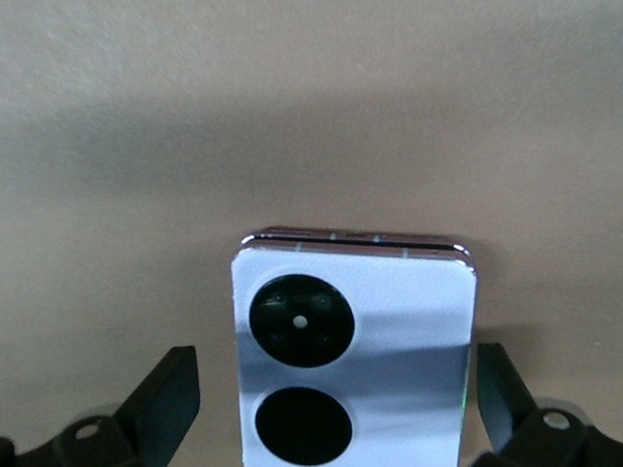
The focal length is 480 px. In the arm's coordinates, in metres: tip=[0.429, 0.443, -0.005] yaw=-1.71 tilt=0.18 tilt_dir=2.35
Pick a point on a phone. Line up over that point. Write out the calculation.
Phone: at (352, 364)
Going straight down, the gripper lands at: (338, 353)
Error right in the image ≈ 0.008 m
Error up in the image ≈ 0.010 m (measured parallel to the ground, though from here the point appears below the landing spot)
Image right, in the arm's axes = (cos(yaw), sin(yaw)) = (cos(-1.71), sin(-1.71)) = (-0.139, -0.990)
Image up, in the arm's axes = (-sin(yaw), cos(yaw)) = (0.990, -0.139)
Move = error right × image right + error up × image up = 0.008 × (-0.139, -0.990) + 0.010 × (0.990, -0.139) = (0.009, -0.009) m
New position = tip + move = (0.429, 0.443) + (0.009, -0.009) = (0.438, 0.434) m
Length of the move = √(0.009² + (-0.009)²) = 0.013 m
Lined up to begin with (within 0.02 m)? 0.013 < 0.02, so yes
